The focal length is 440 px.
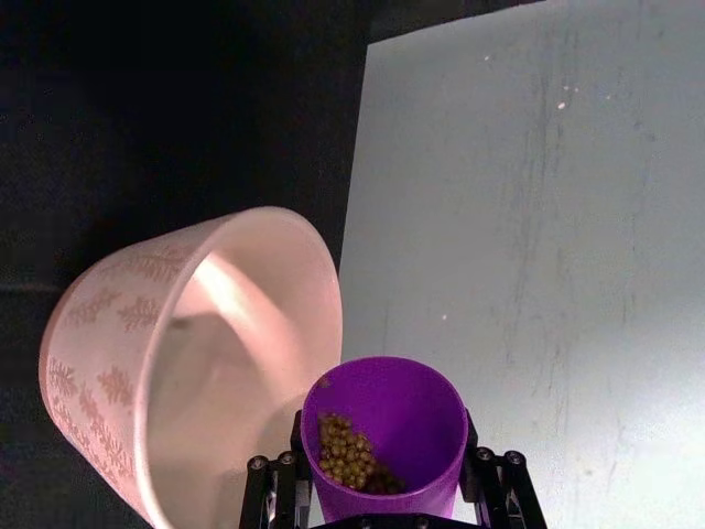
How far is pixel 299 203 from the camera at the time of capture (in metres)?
0.330

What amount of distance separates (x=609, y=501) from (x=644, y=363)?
7.13 inches

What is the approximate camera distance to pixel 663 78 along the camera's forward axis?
0.578 metres

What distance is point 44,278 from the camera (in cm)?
16.6

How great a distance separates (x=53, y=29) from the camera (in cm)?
16.4

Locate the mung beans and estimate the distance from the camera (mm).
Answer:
[347,452], 151 mm

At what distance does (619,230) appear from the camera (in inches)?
22.67

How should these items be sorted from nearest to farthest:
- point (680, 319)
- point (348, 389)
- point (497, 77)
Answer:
point (348, 389), point (680, 319), point (497, 77)

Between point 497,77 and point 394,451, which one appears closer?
point 394,451

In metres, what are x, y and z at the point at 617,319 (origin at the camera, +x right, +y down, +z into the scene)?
(0.348, 0.071, 0.565)

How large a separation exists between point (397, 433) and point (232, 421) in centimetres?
10.4

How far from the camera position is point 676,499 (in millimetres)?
518

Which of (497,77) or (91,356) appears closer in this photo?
(91,356)

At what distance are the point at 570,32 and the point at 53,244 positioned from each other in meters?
0.718

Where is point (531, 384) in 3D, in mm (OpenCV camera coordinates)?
(247, 163, 594)

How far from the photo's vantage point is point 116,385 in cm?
12.5

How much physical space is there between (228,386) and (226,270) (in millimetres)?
65

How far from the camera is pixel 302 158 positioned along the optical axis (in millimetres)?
330
